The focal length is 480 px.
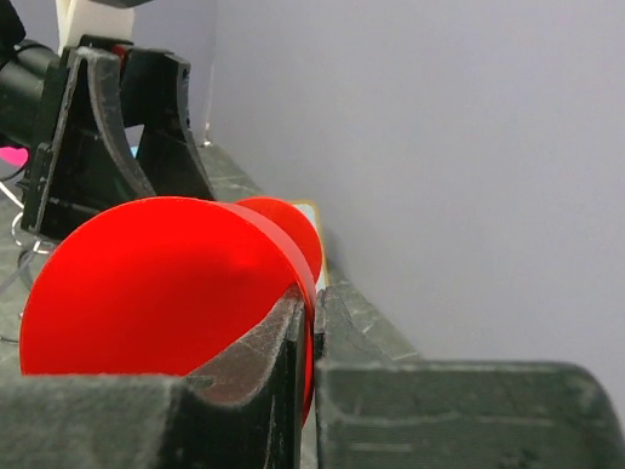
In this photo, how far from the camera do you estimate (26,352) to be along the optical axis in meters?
0.134

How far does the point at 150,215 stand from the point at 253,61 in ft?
2.623

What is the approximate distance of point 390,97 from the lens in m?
0.679

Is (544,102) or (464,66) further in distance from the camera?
(464,66)

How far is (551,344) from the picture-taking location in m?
0.621

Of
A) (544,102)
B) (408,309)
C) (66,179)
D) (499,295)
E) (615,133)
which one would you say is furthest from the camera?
(408,309)

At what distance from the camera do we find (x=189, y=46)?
0.906 meters

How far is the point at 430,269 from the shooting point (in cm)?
74.0

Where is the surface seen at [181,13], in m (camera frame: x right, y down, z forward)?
(-0.232, -0.390, 0.850)

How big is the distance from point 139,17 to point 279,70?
0.244 metres

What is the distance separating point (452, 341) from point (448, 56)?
435 mm

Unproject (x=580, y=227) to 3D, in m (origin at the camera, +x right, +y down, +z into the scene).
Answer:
(0.312, -0.008, 0.537)

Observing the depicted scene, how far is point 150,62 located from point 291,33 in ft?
1.761

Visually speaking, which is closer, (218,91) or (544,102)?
(544,102)

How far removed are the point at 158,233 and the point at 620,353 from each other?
1.960 ft

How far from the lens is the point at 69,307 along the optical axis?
143 millimetres

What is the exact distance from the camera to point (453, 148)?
0.631 metres

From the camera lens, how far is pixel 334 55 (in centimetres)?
72.8

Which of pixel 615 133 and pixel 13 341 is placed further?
pixel 13 341

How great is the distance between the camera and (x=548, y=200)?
1.823 ft

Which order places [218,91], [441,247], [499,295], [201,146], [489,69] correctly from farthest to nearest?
[201,146] > [218,91] > [441,247] > [499,295] > [489,69]

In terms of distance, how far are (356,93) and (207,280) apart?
61.6 centimetres

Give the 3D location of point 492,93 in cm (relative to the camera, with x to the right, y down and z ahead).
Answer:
(21.7, -17.0, 56.5)
